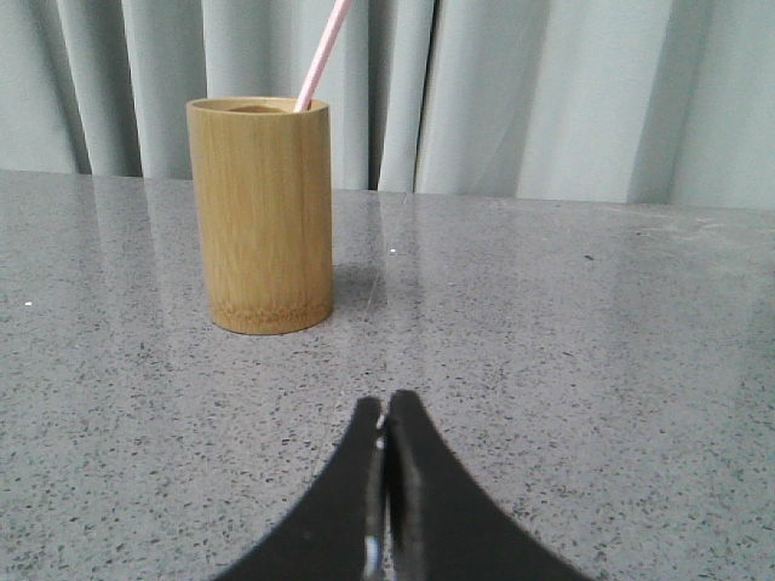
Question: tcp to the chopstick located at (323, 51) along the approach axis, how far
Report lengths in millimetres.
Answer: 289 mm

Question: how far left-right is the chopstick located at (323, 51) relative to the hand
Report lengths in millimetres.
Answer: Left: 41 mm

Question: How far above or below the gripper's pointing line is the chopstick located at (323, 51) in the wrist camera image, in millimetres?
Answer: Up: 71 mm

